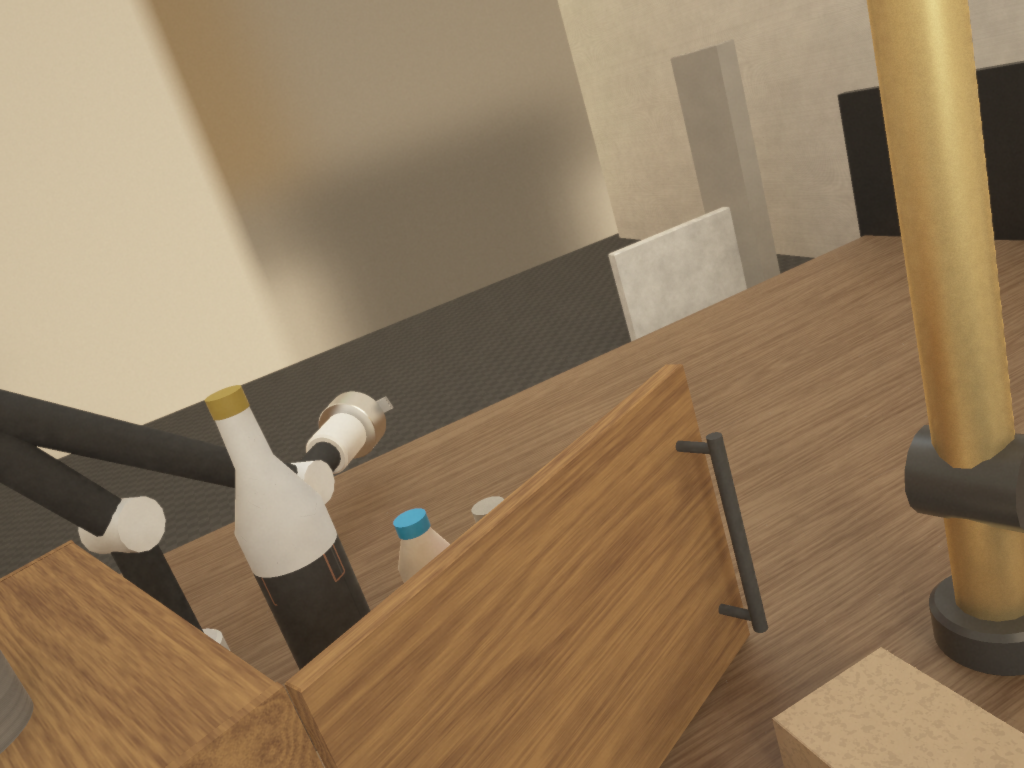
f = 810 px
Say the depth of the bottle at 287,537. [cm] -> 65.1 cm
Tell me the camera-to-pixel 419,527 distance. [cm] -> 69.8 cm
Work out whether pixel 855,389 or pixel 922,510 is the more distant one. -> pixel 855,389
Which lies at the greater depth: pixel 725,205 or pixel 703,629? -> pixel 725,205
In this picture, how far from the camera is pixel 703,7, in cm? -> 368.7 cm
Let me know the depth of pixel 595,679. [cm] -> 50.1 cm
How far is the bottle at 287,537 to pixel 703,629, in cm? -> 33.2 cm
